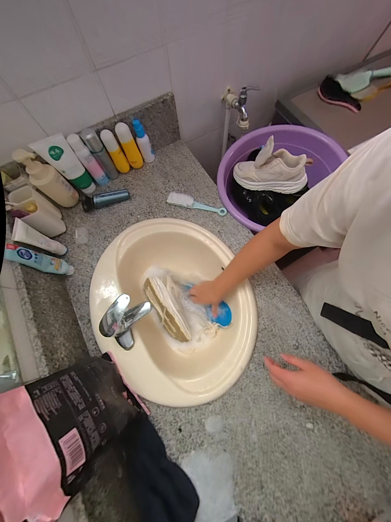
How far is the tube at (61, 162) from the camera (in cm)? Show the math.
Opposite edges: (36, 141), (94, 191)
Physical size parallel to the image plane ≈ 24.2 cm
Size in the image = √((94 − 36)² + (191 − 141)²) = 77 px
Focal length ≈ 180 px
Depth = focal length × physical size / size in the image = 180 × 24.2 / 77 = 56.6 cm
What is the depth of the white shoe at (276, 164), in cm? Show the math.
Opposite edges: (232, 174), (306, 174)
Physical size parallel to the image plane ≈ 25.0 cm
Size in the image = 306 − 232 = 74 px
Depth = focal length × physical size / size in the image = 180 × 25.0 / 74 = 60.8 cm
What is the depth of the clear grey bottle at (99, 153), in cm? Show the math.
Opposite edges: (84, 129), (117, 177)
Physical size parallel to the image plane ≈ 19.4 cm
Size in the image = √((117 − 84)² + (177 − 129)²) = 58 px
Depth = focal length × physical size / size in the image = 180 × 19.4 / 58 = 60.2 cm
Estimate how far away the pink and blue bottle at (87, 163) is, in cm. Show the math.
Opposite edges: (69, 134), (105, 184)
Physical size parallel to the image plane ≈ 20.2 cm
Size in the image = √((105 − 69)² + (184 − 134)²) = 62 px
Depth = focal length × physical size / size in the image = 180 × 20.2 / 62 = 58.6 cm
